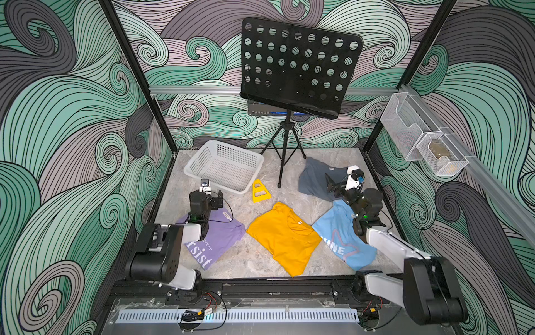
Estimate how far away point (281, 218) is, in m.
0.936
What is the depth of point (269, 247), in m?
0.839
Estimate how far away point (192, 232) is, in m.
0.615
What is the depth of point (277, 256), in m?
0.821
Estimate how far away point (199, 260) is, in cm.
81.0
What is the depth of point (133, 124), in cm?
89.1
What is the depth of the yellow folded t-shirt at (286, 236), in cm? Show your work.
Actual size ~ 27.5 cm
Opposite edges: (263, 213), (310, 259)
Apparent size = sqrt((310 - 263)**2 + (259 - 213)**2) = 66 px
Focal length ~ 200 px
Distance from the camera = focal length * actual size / apparent size = 200 * 27.5 / 66 = 83.3 cm
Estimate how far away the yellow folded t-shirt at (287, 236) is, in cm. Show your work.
Actual size ~ 23.0 cm
Opposite edges: (269, 253), (305, 218)
Apparent size = sqrt((305 - 269)**2 + (253 - 218)**2) = 50 px
Distance from the camera = focal length * actual size / apparent size = 200 * 23.0 / 50 = 92.0 cm
